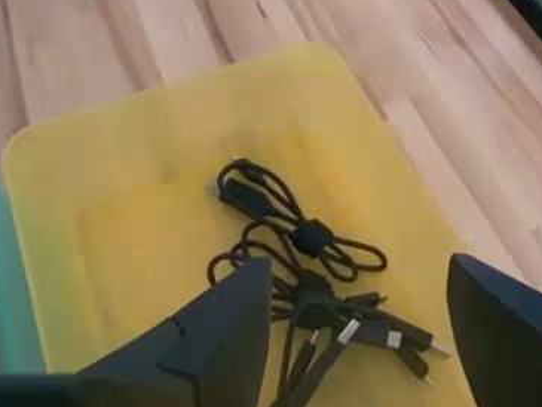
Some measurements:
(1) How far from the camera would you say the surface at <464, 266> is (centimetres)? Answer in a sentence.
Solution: Relative to the camera, the surface at <464, 266> sits at a depth of 9.5 cm.
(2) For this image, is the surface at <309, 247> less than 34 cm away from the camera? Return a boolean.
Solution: True
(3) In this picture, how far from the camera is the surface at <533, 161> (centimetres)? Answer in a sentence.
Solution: In this image, the depth of the surface at <533, 161> is roughly 31.7 cm.
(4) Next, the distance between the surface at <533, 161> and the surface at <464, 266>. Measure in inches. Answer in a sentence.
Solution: Between the surface at <533, 161> and the surface at <464, 266>, the distance is 10.6 in.
